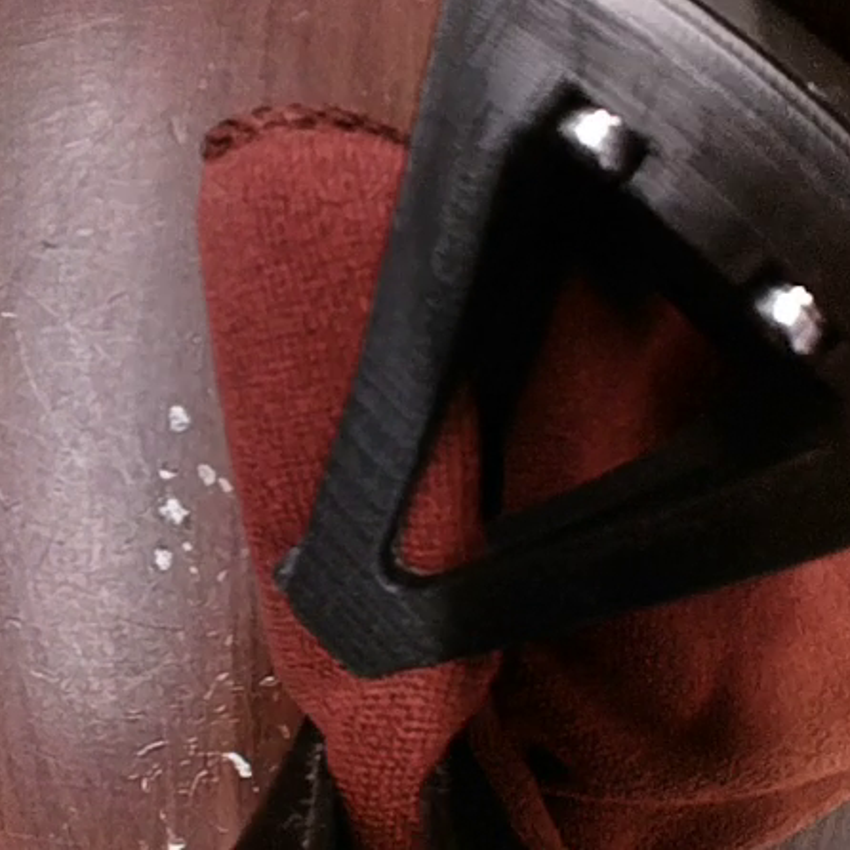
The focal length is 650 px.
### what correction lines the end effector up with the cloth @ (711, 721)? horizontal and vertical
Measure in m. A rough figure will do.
0.06 right and 0.01 down

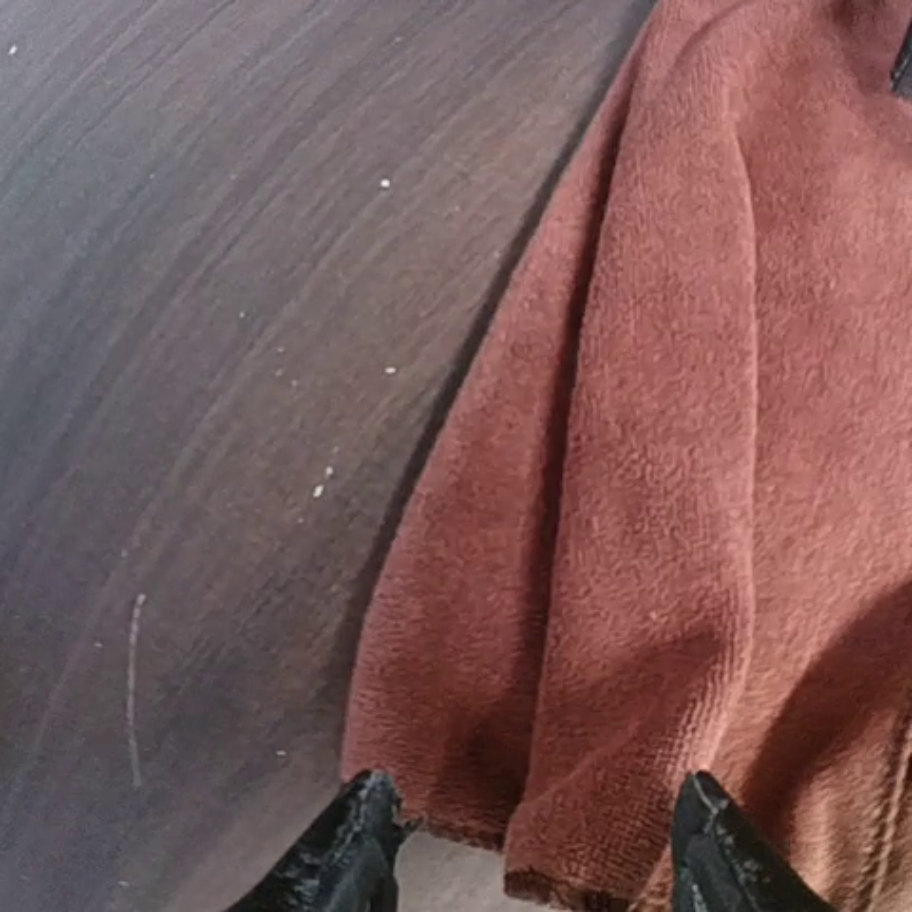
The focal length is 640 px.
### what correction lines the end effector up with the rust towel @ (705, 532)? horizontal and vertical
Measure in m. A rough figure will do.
0.03 right and 0.02 up

